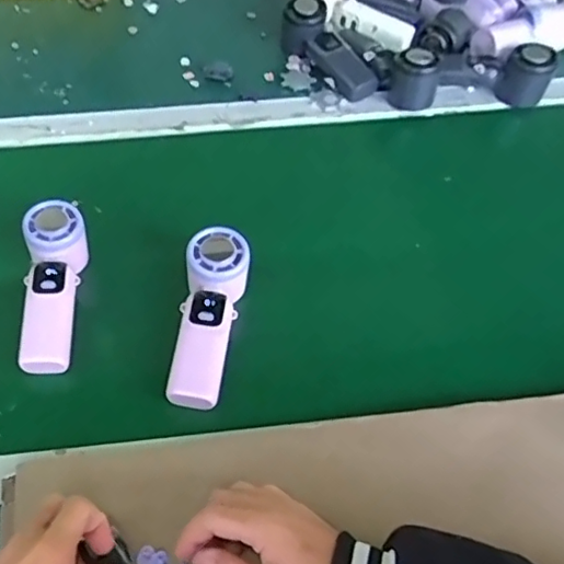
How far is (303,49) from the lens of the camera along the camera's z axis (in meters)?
0.853

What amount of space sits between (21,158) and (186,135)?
192 millimetres

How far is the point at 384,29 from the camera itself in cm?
87.4

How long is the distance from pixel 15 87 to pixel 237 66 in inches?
11.03

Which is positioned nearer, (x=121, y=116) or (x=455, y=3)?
(x=121, y=116)

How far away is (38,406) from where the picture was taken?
51.2 cm

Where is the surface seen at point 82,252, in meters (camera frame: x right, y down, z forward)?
(-0.190, -0.028, 0.587)

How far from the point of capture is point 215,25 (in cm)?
90.6

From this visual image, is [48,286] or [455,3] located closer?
[48,286]

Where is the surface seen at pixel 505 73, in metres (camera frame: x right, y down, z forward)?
(0.253, -0.238, 0.823)

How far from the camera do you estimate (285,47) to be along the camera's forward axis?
0.871m

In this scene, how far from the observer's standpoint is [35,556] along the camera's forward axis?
1.096 ft

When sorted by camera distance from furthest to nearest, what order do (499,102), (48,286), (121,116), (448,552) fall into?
(499,102)
(121,116)
(48,286)
(448,552)

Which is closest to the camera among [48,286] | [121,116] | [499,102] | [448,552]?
[448,552]

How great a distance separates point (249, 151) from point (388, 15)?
0.831 ft

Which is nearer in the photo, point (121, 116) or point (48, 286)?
point (48, 286)

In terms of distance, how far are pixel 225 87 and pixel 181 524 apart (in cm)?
56.0

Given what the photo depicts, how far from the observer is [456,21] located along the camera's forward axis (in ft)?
2.872

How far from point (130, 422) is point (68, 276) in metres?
0.149

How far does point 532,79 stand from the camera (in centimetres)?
82.7

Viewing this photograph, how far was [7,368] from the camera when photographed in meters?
0.526

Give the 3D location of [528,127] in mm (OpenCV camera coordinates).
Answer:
(306, -192, 897)

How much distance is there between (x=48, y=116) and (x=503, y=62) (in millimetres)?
538
